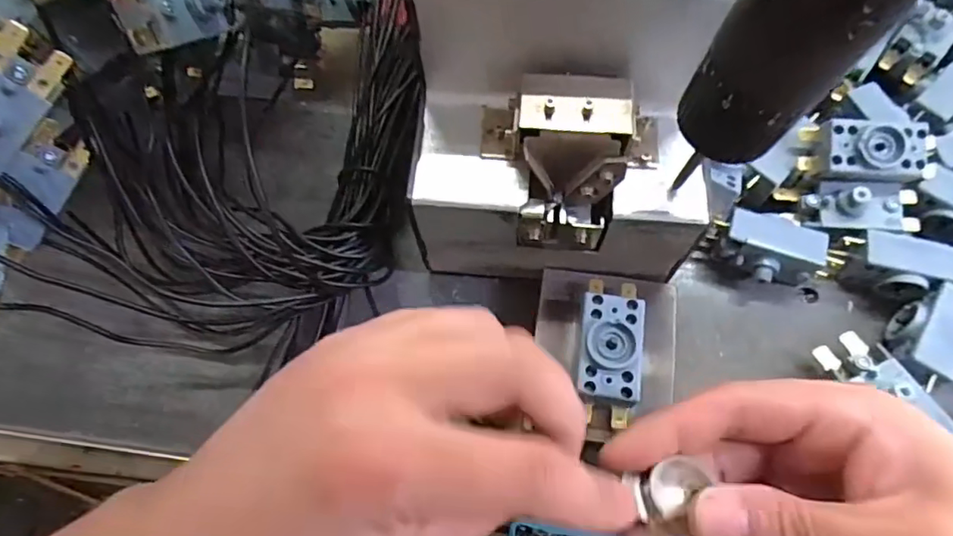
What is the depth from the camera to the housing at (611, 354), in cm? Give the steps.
Opposite edges: (623, 283), (614, 429)
Physical span across the line of sight ≈ 6.6 cm
Span in the image = √((623 − 614)² + (429 − 283)²) = 146 px
Focal length ≈ 550 px
Depth = focal length × physical span / span in the image = 550 × 6.6 / 146 = 24.9 cm
